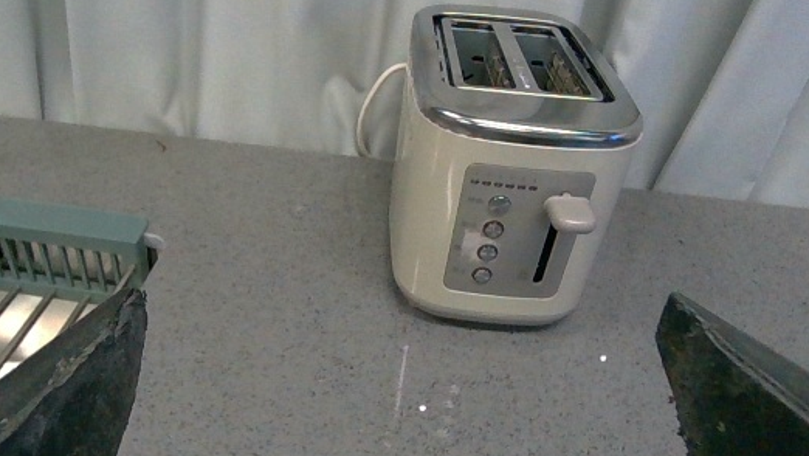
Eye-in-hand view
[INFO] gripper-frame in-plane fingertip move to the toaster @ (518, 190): right 10.6 cm / down 12.9 cm
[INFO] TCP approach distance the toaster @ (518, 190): 26.9 cm
